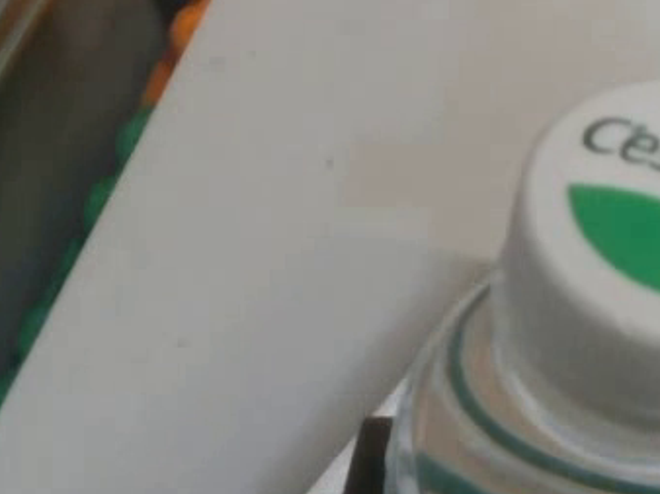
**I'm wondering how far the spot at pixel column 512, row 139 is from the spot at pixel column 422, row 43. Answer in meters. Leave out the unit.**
0.069

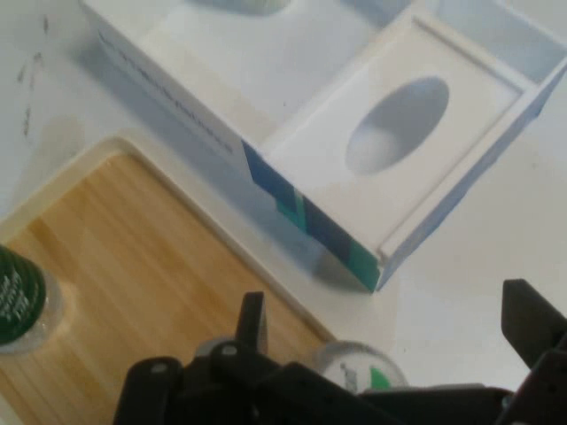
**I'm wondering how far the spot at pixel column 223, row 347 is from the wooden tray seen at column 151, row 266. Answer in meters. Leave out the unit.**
0.279

